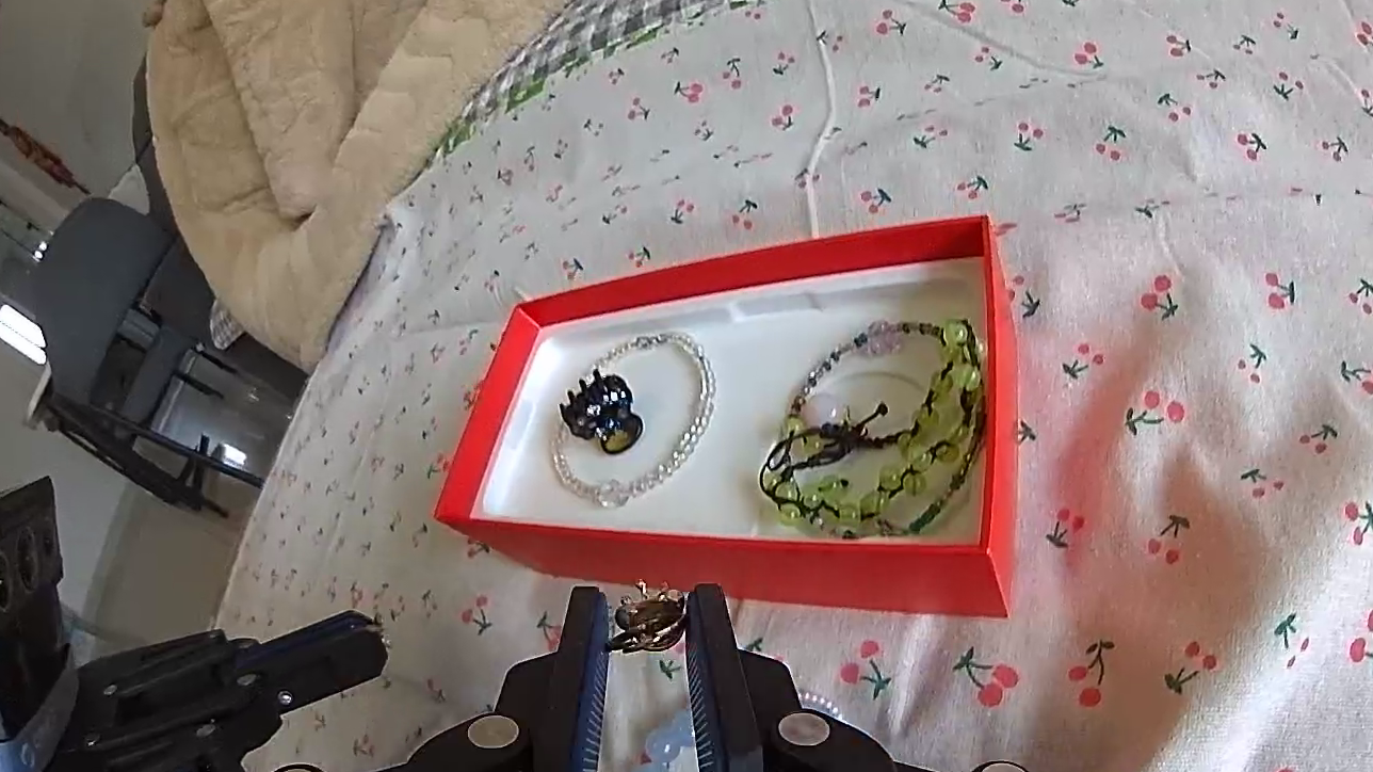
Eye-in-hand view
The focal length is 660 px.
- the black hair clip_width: 0.023m
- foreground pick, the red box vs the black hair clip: the red box
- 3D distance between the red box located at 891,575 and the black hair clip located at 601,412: 0.105m
